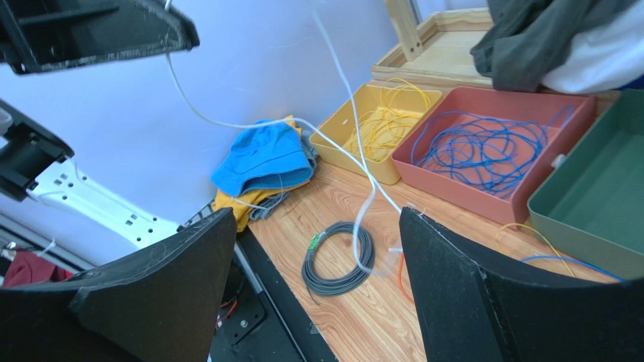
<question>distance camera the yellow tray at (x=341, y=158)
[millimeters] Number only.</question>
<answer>613</answer>
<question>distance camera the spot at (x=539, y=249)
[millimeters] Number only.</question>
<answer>368</answer>
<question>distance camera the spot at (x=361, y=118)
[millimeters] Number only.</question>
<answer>715</answer>
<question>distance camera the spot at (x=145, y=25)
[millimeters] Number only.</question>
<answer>155</answer>
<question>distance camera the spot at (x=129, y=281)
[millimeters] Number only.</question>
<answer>69</answer>
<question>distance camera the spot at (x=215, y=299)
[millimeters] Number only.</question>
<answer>121</answer>
